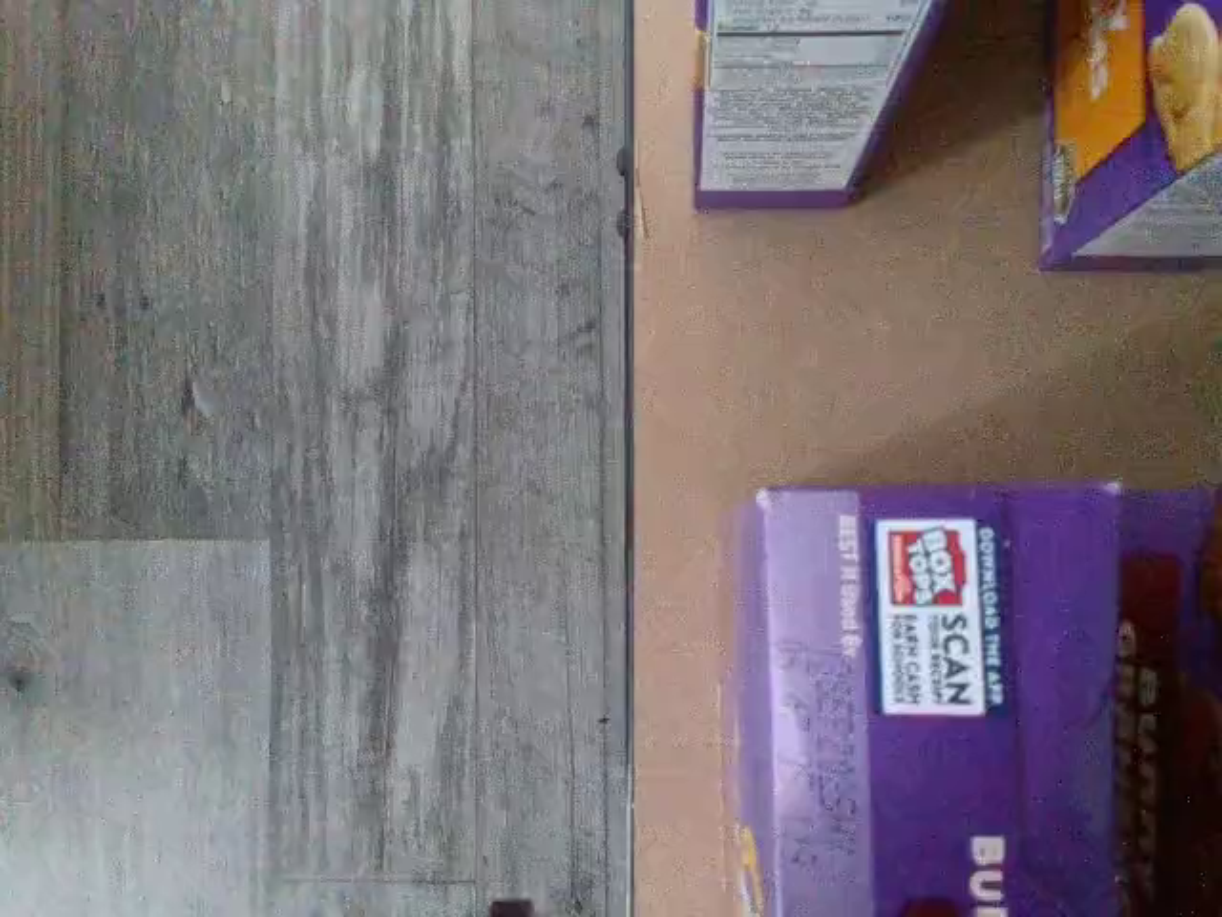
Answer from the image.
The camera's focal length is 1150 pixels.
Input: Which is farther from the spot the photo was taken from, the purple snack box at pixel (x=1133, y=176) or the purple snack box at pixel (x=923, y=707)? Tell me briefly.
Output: The purple snack box at pixel (x=1133, y=176), by depth.
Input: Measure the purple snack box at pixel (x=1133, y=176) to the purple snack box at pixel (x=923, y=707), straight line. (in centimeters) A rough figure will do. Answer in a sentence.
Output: I'd say 18cm.
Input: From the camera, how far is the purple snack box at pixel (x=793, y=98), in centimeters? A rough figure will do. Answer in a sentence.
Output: The purple snack box at pixel (x=793, y=98) sits about 26cm away.
